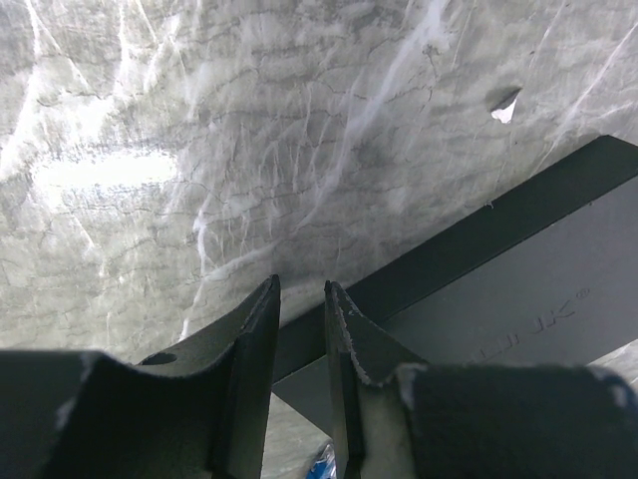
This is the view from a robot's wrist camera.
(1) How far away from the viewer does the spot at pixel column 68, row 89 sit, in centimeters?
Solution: 10.4 centimeters.
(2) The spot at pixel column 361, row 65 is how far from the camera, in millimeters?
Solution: It's 115 millimeters away.
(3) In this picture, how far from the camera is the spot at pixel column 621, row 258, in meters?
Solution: The depth is 0.147 meters.
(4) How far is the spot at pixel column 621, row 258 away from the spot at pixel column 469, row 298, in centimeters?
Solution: Straight line: 6.1 centimeters.
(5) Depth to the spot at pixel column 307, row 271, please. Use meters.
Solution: About 0.154 meters.
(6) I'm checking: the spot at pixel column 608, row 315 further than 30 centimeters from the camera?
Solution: no
